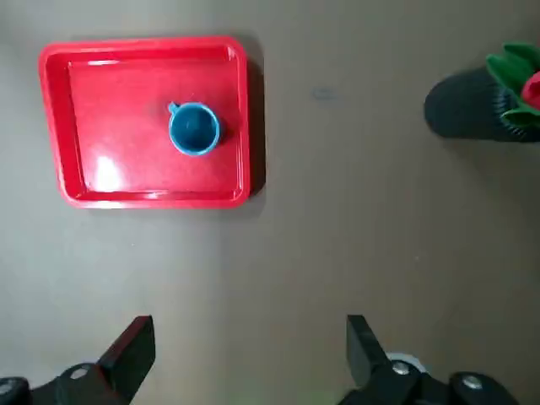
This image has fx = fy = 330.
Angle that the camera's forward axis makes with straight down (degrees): 13°
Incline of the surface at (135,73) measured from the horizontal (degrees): 1°
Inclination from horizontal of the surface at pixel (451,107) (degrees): 88°
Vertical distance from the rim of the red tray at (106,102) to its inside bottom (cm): 3cm
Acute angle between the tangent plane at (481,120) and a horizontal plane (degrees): 87°
